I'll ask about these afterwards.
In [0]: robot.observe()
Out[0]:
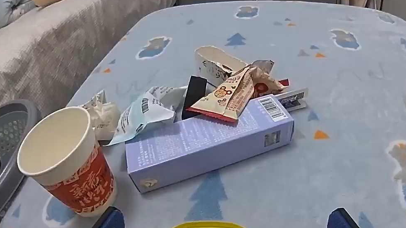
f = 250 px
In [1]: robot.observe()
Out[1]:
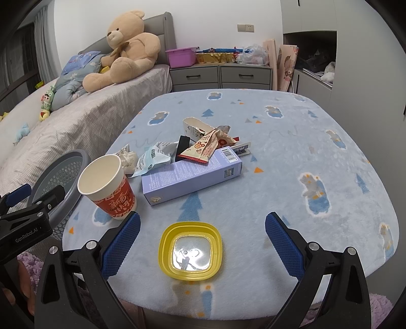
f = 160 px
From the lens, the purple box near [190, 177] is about 213 mm away.
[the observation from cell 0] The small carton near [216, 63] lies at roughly 290 mm from the camera.
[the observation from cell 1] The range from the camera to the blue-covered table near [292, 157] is 267 mm.
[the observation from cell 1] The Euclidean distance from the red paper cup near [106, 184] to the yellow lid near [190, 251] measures 125 mm.
